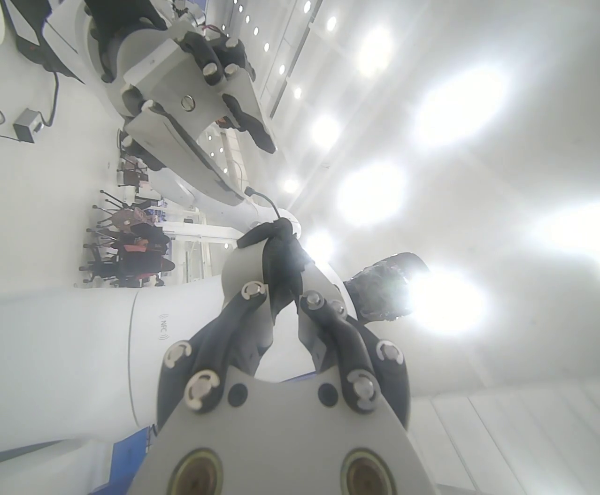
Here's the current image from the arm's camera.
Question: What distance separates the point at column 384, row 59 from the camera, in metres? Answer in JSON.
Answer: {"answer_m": 3.855}

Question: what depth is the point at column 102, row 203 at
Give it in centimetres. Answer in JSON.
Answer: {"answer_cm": 332.7}

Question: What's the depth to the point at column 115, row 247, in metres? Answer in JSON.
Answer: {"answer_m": 3.102}

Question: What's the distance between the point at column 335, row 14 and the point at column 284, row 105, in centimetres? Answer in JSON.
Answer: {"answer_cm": 191.1}

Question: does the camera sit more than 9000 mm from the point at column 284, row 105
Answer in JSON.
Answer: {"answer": false}

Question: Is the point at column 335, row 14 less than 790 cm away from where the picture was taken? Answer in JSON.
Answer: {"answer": true}

